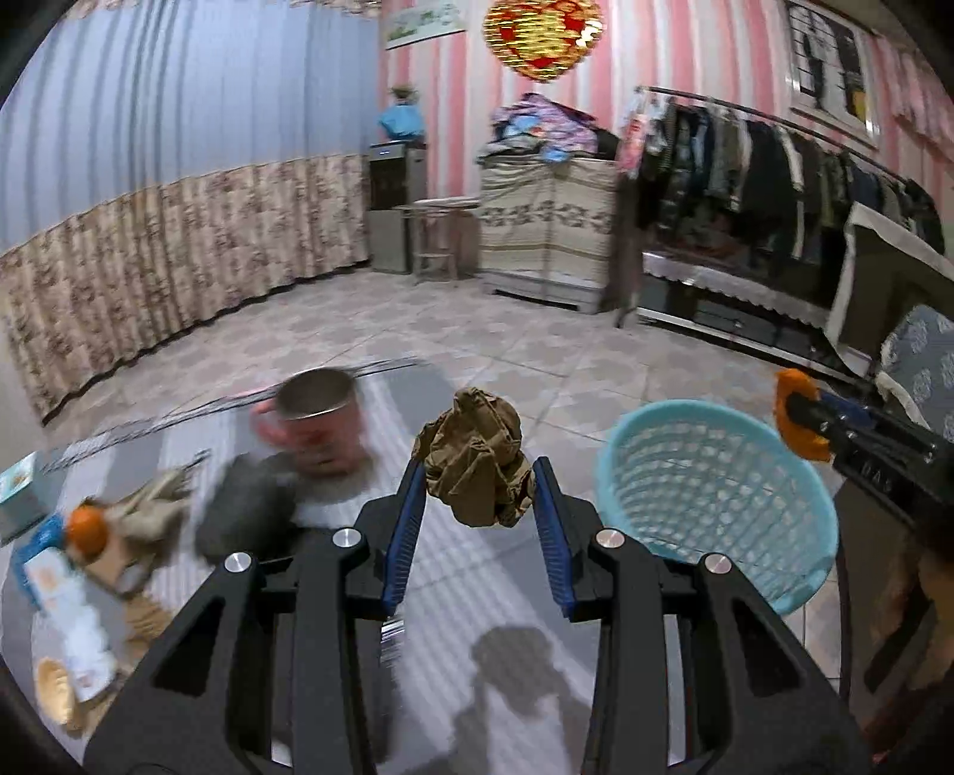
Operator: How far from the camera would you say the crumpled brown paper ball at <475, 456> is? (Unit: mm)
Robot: 111
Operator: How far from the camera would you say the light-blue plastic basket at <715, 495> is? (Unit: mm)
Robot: 360
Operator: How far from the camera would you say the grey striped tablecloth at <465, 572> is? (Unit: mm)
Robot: 212
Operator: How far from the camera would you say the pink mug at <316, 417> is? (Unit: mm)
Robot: 242
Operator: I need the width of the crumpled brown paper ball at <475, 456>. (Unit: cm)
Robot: 4.2
